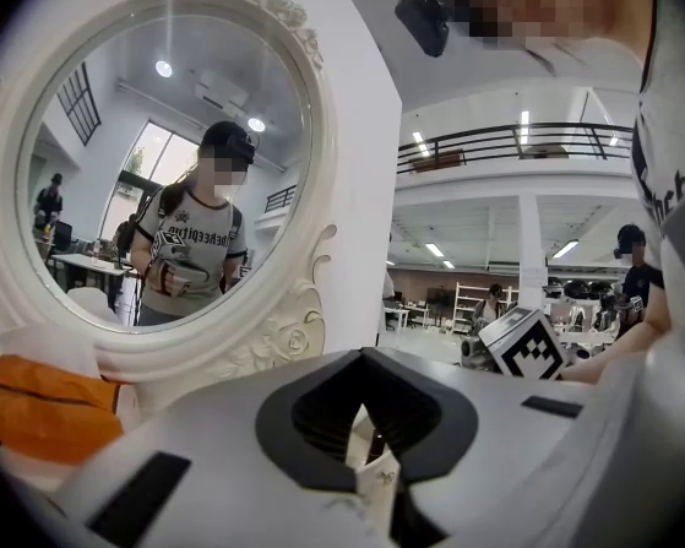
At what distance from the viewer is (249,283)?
256 mm

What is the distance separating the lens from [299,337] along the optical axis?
307 mm

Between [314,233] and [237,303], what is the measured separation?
0.168 m

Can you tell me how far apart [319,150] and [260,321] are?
0.314 metres

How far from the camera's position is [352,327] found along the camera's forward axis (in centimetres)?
48.1

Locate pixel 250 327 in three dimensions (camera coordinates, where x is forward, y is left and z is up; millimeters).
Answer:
(251, 133, -79)

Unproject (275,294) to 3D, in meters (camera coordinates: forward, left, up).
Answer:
(0.275, 0.103, -0.032)

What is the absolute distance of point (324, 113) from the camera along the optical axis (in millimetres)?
281

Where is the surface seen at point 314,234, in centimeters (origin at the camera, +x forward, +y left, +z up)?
(31.8, 5.0, 6.9)

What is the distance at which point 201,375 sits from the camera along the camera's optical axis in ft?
0.676

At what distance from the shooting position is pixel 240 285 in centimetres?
25.4

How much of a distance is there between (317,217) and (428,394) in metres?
0.307

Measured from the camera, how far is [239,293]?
0.246 meters

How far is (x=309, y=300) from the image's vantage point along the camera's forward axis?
0.336 m

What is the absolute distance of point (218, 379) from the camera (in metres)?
0.225
